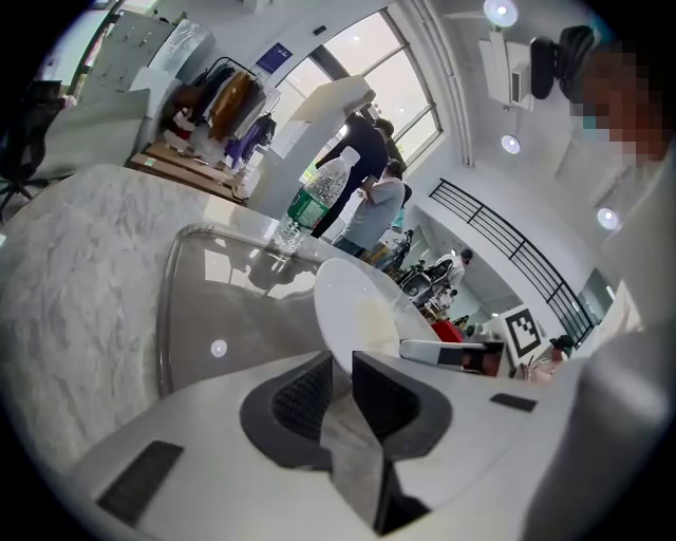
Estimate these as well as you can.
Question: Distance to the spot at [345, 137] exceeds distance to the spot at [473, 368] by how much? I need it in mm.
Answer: About 867 mm.

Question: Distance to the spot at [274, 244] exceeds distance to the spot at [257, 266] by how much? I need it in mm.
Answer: About 71 mm.

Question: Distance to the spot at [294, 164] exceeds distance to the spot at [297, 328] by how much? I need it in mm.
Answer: About 1073 mm.

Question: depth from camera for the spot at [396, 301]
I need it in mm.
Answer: About 631 mm.

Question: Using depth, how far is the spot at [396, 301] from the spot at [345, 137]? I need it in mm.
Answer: About 1221 mm.

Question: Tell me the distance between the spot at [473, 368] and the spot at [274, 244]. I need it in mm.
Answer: About 366 mm.

